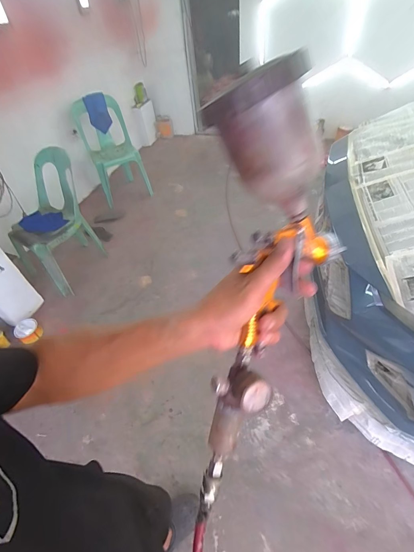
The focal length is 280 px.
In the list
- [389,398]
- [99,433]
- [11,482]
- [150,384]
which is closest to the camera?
[11,482]

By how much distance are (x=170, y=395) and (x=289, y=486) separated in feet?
2.022

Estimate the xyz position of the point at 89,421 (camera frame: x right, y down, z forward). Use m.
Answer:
(-0.559, 0.691, 1.380)

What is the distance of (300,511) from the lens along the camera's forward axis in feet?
3.519

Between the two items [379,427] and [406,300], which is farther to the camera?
[379,427]

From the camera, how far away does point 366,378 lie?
1.175 metres

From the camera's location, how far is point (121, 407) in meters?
1.409

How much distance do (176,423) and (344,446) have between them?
73.7 cm

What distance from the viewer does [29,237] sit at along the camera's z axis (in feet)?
6.149

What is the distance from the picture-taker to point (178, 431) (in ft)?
4.328

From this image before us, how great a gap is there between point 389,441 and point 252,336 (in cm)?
116.4

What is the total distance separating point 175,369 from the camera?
153.4cm

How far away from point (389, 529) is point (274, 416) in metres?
0.514

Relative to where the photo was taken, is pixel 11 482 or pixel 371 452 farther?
pixel 371 452

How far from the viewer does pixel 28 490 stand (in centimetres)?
25.4

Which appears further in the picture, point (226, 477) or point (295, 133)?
point (226, 477)

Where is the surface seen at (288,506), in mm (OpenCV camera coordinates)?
(307, 864, 1085)

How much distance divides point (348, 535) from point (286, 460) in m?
0.287

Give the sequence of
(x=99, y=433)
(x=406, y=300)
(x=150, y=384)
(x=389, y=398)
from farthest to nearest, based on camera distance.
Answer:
1. (x=150, y=384)
2. (x=99, y=433)
3. (x=389, y=398)
4. (x=406, y=300)

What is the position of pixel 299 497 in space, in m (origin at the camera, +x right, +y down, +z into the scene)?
(0.351, 0.837, 1.095)

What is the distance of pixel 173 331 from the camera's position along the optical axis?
31.5 centimetres

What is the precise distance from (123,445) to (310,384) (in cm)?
89.7

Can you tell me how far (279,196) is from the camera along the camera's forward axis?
290 millimetres
